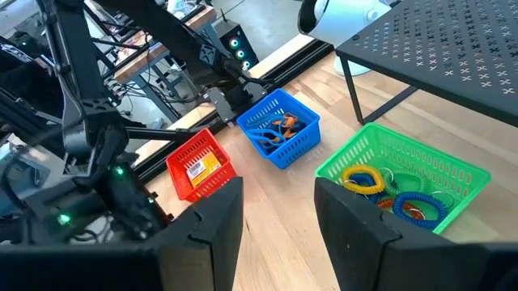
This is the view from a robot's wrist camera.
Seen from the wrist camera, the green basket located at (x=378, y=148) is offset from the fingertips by one hundred sixty-four millimetres to the right.
